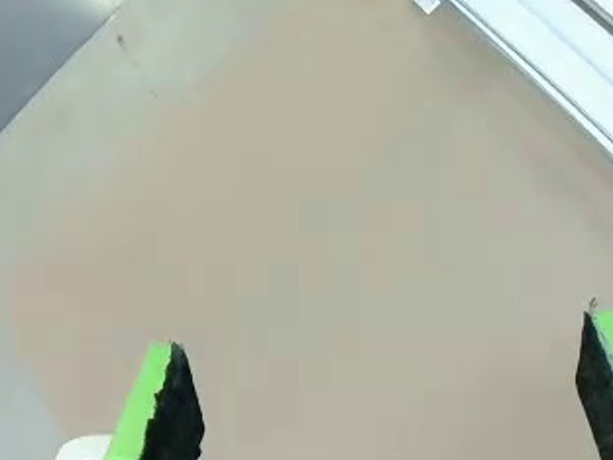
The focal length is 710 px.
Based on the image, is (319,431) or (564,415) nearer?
(564,415)

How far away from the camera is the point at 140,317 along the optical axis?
1.982 feet

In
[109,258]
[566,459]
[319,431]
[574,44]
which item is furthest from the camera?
[109,258]

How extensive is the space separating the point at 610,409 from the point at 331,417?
1.382ft

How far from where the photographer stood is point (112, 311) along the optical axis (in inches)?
24.27

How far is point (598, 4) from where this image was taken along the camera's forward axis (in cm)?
48.6

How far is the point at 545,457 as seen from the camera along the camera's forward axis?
0.458 meters

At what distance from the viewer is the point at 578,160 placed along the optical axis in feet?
1.574

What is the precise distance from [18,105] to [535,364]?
6.190ft

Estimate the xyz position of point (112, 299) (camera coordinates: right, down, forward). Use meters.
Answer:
(-0.172, 0.064, 0.619)

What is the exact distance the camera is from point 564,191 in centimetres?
48.1

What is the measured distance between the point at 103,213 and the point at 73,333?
11.5 cm

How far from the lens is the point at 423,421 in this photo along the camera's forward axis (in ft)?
1.628

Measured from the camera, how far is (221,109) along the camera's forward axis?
23.84 inches

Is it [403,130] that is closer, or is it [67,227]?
[403,130]

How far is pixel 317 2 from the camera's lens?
1.919 ft

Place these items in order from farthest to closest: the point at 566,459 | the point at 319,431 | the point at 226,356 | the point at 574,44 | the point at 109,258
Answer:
the point at 109,258, the point at 226,356, the point at 319,431, the point at 574,44, the point at 566,459

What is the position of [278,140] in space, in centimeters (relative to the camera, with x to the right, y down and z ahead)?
(-2.3, -7.2, 57.7)

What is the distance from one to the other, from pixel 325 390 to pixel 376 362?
0.045 metres

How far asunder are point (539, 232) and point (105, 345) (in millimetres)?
380

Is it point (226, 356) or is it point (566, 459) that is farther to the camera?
point (226, 356)

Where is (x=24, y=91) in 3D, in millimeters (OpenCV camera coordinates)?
(-849, -398, 1996)

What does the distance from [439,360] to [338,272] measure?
102 mm
